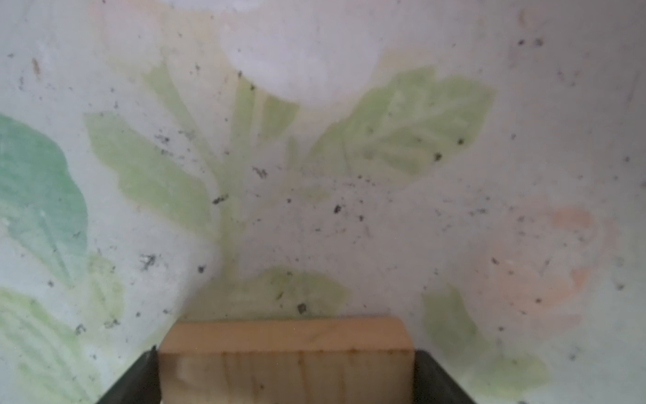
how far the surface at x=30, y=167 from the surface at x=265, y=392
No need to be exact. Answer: 10 centimetres
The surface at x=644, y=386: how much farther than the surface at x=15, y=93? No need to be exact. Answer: 4 centimetres
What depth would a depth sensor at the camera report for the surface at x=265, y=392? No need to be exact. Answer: 9 centimetres
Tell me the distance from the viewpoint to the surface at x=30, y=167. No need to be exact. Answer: 9 centimetres
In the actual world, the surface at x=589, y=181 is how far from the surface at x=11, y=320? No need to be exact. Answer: 19 centimetres
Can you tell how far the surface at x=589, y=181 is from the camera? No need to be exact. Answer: 10 centimetres
